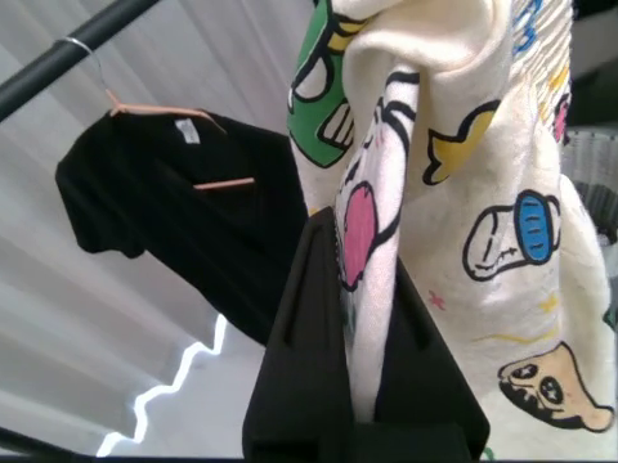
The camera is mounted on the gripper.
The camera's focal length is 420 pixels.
Input: Please tell me the depth of the point at (170, 295) as seen from the camera. Give it in feet. Round it.
Output: 5
Input: Quick one: depth of the point at (97, 387) in feet? Round it.
Output: 4
Input: Which one is farther, camera-wise: the point at (231, 50) or the point at (162, 327)?
Output: point at (162, 327)
Input: Guess how far the point at (133, 377) is from the lens. Give it in feet. Round it.
Output: 5
Input: Does the point at (125, 363) lie beyond 3 feet of the camera?
Output: Yes.
Input: Between the point at (125, 363) and the point at (231, 50), how far is it in feet? Round it.
Output: 3
